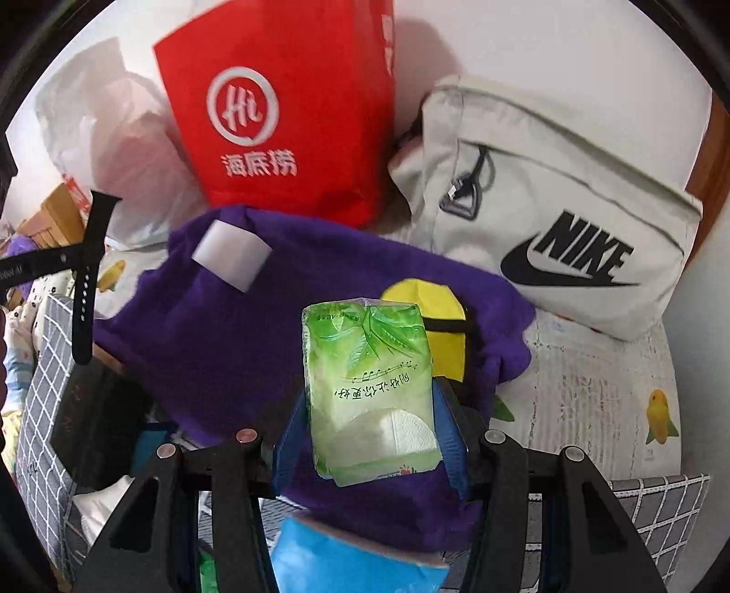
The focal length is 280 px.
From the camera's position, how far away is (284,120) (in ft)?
0.633

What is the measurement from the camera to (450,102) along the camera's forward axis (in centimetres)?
17.9

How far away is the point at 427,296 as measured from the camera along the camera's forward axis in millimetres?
206

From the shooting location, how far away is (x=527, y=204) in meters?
0.179

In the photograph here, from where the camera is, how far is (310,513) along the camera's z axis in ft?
0.372

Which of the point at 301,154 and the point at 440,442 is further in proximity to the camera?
the point at 301,154

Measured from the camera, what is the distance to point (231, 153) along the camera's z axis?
0.233 meters

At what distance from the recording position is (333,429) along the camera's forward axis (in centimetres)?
9.5

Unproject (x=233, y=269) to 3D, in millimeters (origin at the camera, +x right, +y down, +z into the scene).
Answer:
(-119, -35, 222)

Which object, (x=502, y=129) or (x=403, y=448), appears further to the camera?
(x=502, y=129)

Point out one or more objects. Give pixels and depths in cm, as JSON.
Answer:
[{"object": "fuzzy purple cloth", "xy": [219, 347], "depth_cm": 21.8}, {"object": "green tissue pack", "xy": [370, 392], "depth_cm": 10.1}, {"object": "grey Nike bag", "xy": [561, 219], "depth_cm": 17.1}]

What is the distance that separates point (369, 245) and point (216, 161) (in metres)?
0.204

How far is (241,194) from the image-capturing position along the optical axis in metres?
0.279

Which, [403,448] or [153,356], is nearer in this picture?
[403,448]

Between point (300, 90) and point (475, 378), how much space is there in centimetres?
25.3

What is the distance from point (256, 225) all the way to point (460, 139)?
224 millimetres

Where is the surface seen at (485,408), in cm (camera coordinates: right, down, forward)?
(7.1, 6.1, 15.7)

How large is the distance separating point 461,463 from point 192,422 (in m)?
0.194
